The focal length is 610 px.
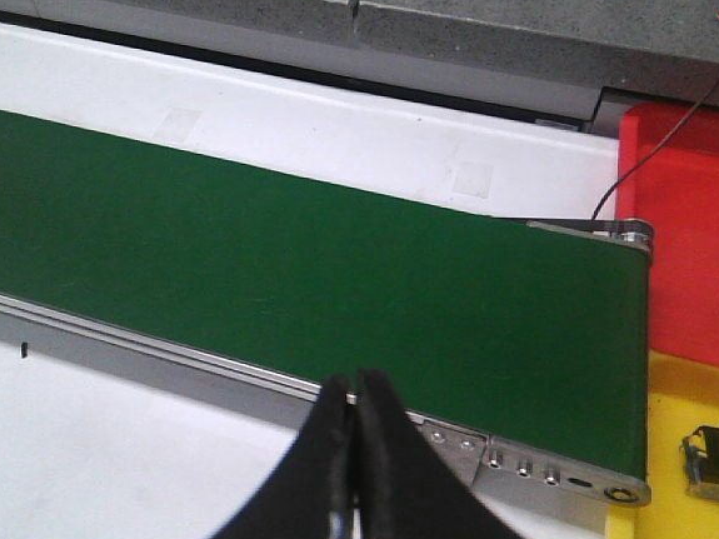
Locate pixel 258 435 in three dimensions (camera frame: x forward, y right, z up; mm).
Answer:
(391, -64, -105)

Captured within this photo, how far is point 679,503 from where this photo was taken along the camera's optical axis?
1.210ft

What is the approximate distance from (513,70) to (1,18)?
1.839 ft

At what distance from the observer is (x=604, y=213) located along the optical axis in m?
0.502

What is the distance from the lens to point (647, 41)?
0.491m

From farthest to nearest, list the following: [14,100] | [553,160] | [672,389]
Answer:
[14,100] → [553,160] → [672,389]

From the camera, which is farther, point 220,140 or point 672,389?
point 220,140

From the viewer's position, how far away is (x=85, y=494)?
36.9 centimetres

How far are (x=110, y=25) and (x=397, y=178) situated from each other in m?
0.360

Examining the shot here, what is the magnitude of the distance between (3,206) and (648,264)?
1.387 feet

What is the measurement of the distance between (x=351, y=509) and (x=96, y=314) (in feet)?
1.017

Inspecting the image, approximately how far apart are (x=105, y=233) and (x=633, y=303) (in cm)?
33.0

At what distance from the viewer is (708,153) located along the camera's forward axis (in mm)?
541

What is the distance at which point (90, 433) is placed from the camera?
391mm

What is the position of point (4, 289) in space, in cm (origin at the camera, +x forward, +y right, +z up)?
(37.2, -21.5, -1.2)

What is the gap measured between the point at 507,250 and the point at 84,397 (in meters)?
0.290

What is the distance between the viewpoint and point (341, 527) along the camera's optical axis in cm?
7.0

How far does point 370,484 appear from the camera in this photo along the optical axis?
8.7 cm

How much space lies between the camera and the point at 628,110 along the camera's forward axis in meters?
0.540

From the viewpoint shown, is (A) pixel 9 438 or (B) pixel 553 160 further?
(B) pixel 553 160

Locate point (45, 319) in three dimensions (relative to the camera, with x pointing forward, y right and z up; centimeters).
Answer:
(37.0, -18.8, -3.0)

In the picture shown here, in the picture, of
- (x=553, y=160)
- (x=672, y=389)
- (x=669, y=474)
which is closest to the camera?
(x=669, y=474)

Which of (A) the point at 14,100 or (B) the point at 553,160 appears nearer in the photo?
(B) the point at 553,160
